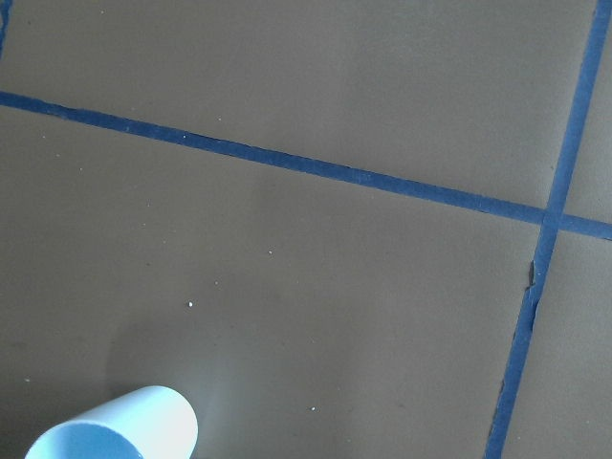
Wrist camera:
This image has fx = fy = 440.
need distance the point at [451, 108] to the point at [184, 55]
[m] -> 0.182 metres
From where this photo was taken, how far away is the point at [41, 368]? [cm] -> 31.4 centimetres
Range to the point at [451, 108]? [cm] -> 28.3 centimetres
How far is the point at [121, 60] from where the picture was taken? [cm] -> 30.7 centimetres
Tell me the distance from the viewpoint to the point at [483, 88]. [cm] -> 28.0 centimetres
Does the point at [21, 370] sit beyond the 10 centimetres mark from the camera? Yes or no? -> yes
